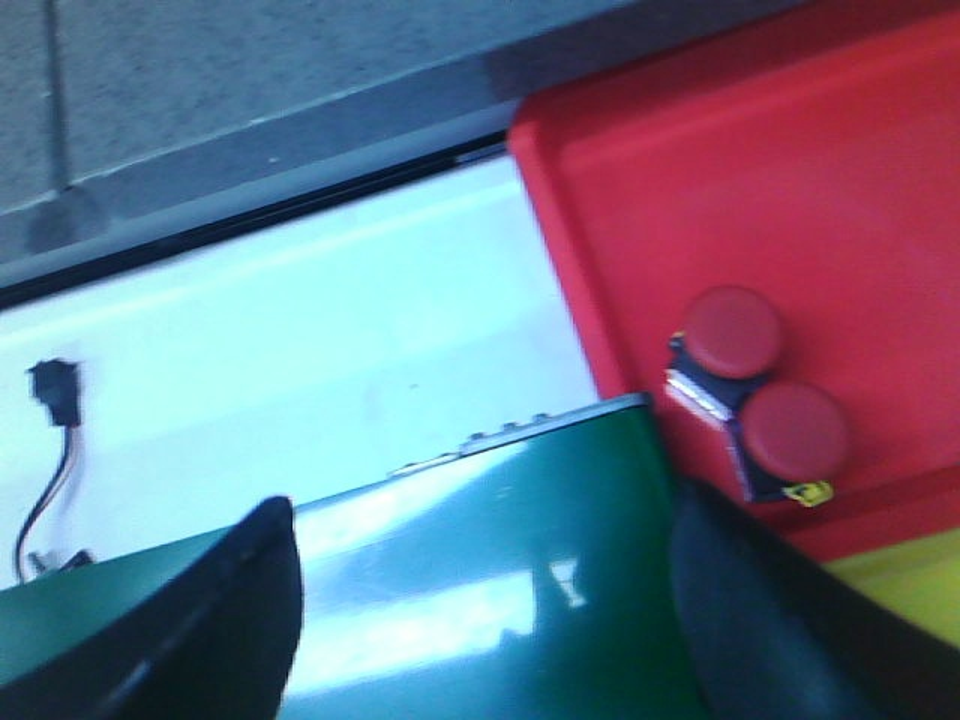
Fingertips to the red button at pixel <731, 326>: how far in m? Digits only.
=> 0.202
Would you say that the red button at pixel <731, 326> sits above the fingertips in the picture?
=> yes
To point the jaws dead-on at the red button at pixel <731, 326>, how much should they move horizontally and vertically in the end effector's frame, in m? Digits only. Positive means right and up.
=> [0.096, -0.025]
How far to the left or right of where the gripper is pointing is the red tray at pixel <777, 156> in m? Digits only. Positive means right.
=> 0.152
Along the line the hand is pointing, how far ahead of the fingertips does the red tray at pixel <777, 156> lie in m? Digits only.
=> 0.300
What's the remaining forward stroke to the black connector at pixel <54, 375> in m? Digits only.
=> 0.277
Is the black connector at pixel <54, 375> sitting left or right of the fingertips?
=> left
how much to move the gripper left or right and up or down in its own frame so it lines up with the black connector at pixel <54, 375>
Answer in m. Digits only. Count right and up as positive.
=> [-0.236, -0.090]
